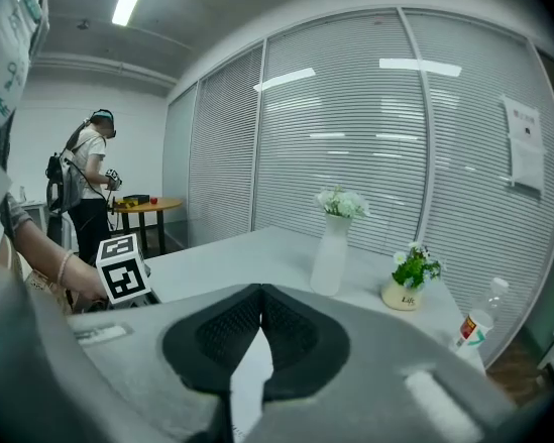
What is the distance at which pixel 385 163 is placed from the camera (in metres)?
0.700

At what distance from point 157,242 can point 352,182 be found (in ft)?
8.867

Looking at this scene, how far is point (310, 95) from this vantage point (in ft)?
2.680

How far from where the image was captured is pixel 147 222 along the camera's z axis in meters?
2.379

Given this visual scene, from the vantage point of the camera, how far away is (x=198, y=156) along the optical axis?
5.141 feet

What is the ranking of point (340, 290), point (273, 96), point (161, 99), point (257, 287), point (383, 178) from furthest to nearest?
point (161, 99), point (273, 96), point (383, 178), point (340, 290), point (257, 287)

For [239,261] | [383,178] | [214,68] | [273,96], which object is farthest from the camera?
[214,68]

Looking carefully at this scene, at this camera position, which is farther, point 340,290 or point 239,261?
point 239,261

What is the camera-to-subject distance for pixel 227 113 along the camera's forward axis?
122.2 cm

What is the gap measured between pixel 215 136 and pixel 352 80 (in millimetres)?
1316

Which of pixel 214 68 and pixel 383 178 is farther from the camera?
pixel 214 68

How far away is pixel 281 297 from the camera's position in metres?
0.090

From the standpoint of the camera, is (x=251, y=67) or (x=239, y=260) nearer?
(x=239, y=260)

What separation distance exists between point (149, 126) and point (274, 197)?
9.583 ft

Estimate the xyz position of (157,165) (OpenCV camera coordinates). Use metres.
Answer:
(-2.240, -1.018, 2.259)

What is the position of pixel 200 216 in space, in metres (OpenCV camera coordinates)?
(-0.919, -0.050, 1.694)

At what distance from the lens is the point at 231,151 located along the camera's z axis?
1.262 metres

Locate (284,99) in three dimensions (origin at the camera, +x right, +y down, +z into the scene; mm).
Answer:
(69, -886, 914)

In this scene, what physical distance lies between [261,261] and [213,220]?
114.6 centimetres

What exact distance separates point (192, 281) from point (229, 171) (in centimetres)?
112.0

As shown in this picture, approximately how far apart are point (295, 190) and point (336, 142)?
15.61 inches

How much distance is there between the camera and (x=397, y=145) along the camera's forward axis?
0.648 meters

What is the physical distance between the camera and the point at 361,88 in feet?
2.141
